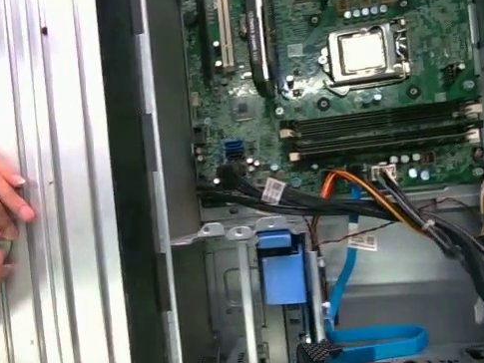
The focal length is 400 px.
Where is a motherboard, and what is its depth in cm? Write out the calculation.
Position in the image: (324, 68)
Edges: (189, 80), (478, 70)
Size in pixels = √((478 - 189)² + (80 - 70)²) = 289 px
Real size ≈ 24.9 cm
Depth = focal length · real size / size in pixels = 400 · 24.9 / 289 = 34.5 cm
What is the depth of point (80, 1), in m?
0.410
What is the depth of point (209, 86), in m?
0.364
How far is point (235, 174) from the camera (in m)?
0.306
